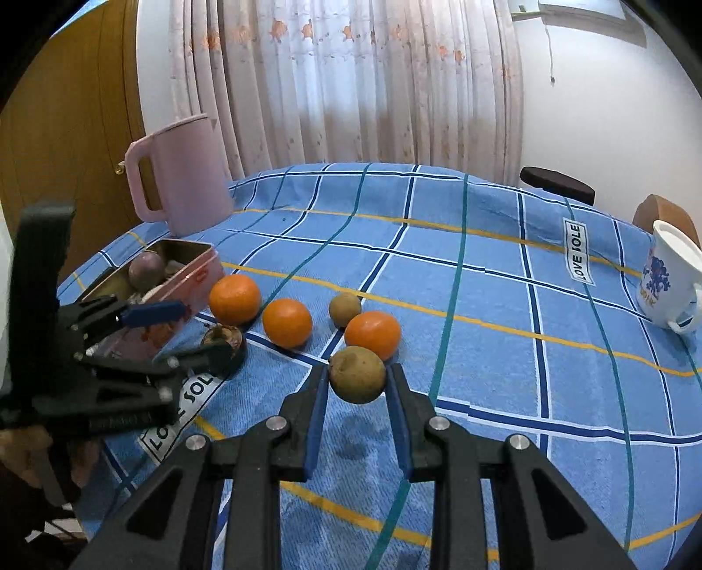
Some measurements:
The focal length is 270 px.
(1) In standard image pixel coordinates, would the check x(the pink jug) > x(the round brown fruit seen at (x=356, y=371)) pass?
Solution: No.
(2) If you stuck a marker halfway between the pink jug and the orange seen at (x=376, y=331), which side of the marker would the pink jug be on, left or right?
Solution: Left.
